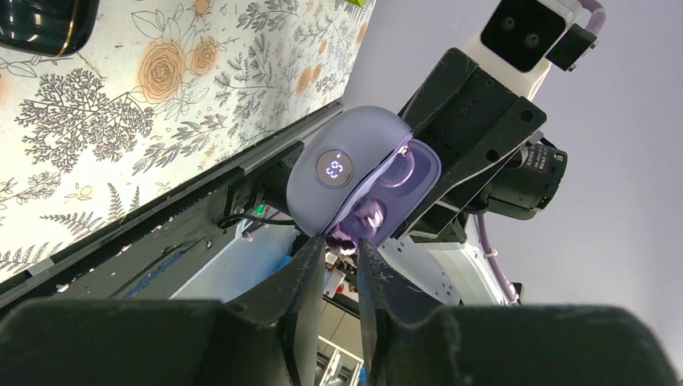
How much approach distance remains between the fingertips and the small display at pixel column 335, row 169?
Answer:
Something like 17 mm.
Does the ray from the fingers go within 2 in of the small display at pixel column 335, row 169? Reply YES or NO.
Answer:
YES
